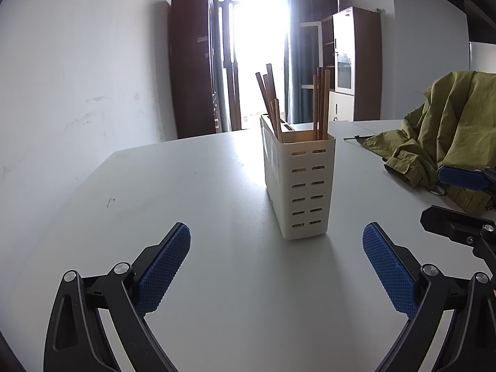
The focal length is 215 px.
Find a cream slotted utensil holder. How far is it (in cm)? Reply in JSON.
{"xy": [304, 186], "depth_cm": 29.5}
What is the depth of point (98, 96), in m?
0.717
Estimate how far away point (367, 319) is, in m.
0.193
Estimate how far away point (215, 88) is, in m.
2.665
